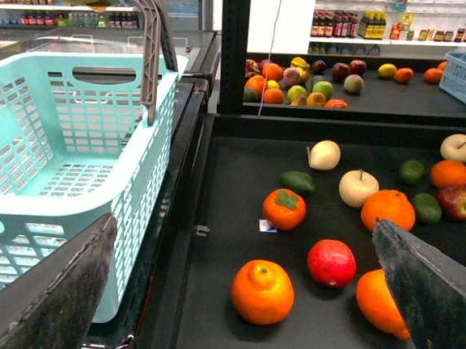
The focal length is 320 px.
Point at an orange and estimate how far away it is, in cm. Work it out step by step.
Location: (261, 290)
Edge pixels: (230, 292), (294, 292)
Apparent size = 294 - 230 = 64 px
Real size ≈ 9.3 cm
Distance from the camera = focal length · real size / apparent size = 320 · 9.3 / 64 = 46.5 cm
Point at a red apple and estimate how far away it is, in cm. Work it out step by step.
Location: (455, 199)
Edge pixels: (455, 185), (455, 220)
Apparent size = 220 - 185 = 35 px
Real size ≈ 7.6 cm
Distance from the camera = focal length · real size / apparent size = 320 · 7.6 / 35 = 69.5 cm
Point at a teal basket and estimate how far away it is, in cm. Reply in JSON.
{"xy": [60, 151], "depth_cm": 56.2}
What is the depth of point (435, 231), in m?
0.671
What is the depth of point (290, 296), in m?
0.472
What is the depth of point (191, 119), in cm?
74.9
